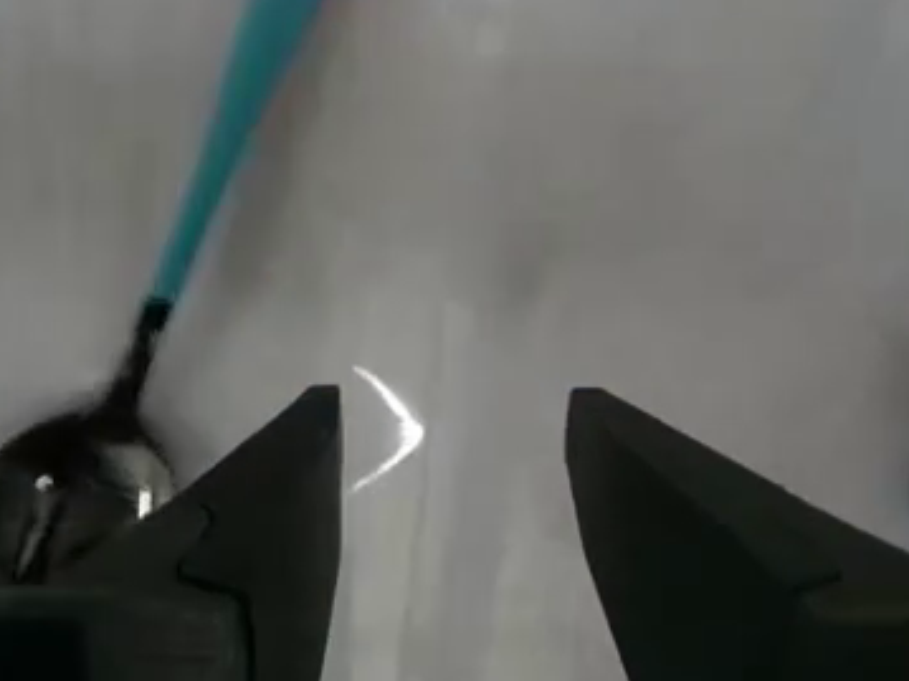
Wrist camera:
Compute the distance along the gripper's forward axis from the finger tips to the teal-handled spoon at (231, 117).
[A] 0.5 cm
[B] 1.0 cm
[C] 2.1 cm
C
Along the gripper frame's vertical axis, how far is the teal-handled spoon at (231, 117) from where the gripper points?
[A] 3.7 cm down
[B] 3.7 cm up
B
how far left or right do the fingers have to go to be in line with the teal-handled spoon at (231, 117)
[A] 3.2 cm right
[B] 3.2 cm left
B
